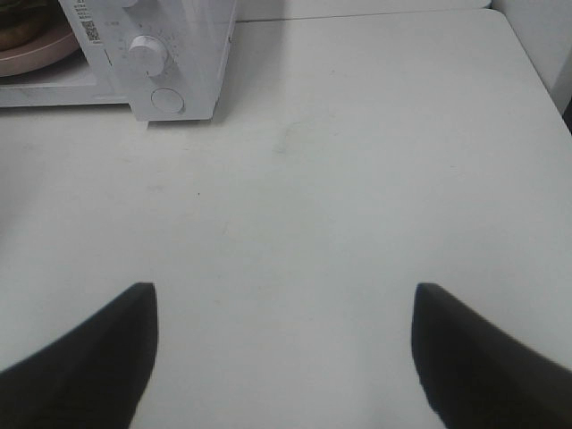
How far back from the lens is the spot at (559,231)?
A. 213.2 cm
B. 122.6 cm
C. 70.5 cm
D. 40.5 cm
D.

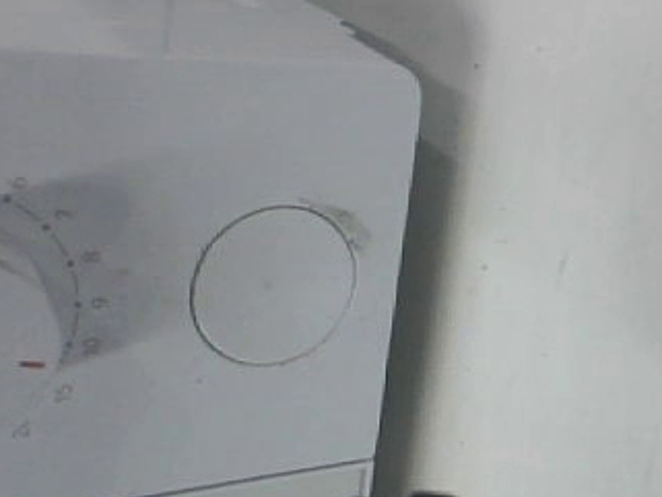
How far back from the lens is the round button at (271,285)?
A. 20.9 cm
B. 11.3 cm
A.

